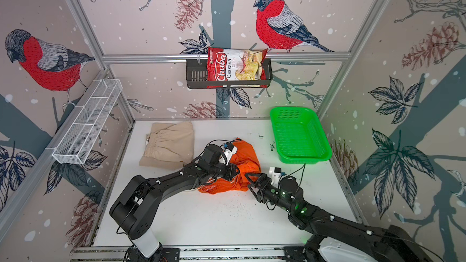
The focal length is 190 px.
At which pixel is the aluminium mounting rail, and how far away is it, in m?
(191, 258), 0.762 m
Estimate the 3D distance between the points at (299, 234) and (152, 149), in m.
0.797
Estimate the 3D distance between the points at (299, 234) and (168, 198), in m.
0.592
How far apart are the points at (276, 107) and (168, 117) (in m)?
0.683
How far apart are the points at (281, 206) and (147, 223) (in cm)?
45.5
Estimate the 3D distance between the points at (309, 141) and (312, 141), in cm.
3.0
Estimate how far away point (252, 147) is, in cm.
108.0
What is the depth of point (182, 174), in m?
0.597
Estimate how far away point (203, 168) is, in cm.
69.9
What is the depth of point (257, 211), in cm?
86.9
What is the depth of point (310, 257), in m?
0.661
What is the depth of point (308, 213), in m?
0.622
